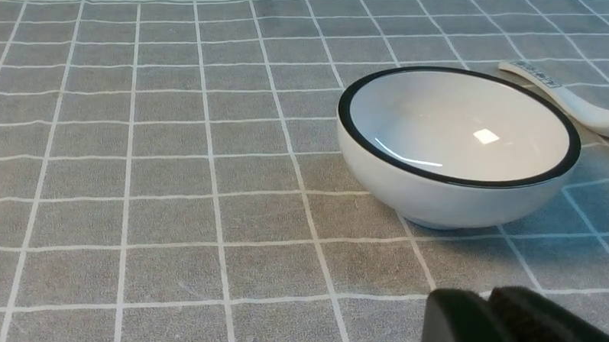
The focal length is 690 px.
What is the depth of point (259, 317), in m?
0.306
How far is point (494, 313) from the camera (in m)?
0.105
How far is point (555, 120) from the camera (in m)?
0.346
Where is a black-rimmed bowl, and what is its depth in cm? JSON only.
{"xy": [459, 145], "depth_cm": 37.1}
